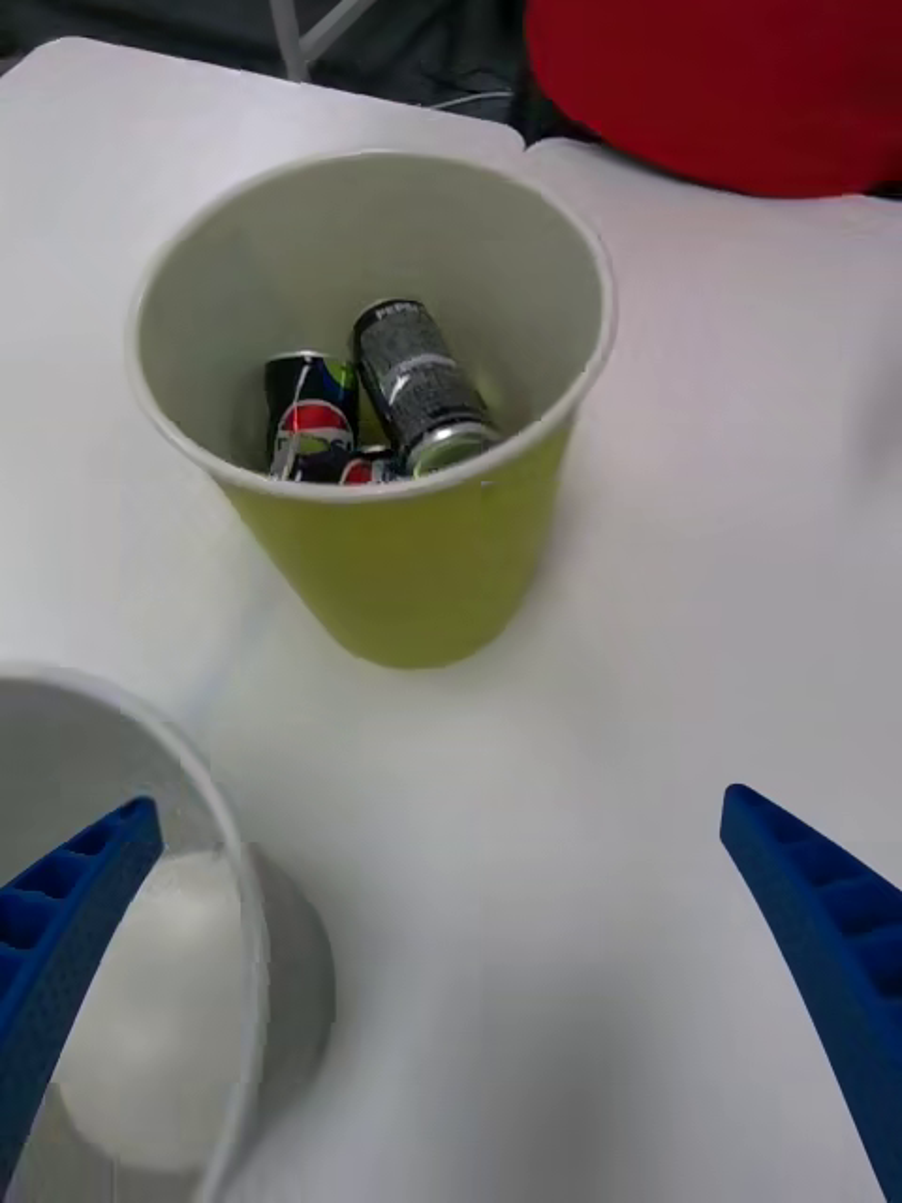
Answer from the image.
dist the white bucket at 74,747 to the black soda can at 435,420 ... 21.5 centimetres.
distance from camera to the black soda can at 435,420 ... 36.1 centimetres.
